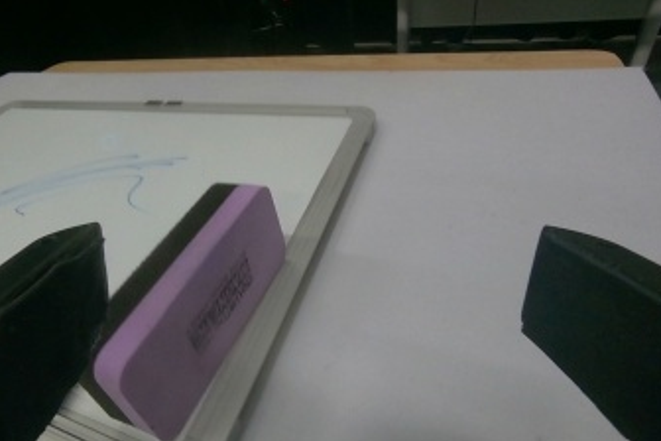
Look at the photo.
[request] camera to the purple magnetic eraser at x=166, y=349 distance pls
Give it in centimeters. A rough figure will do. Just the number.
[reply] 16
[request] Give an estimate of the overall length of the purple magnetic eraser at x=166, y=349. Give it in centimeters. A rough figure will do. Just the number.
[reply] 11
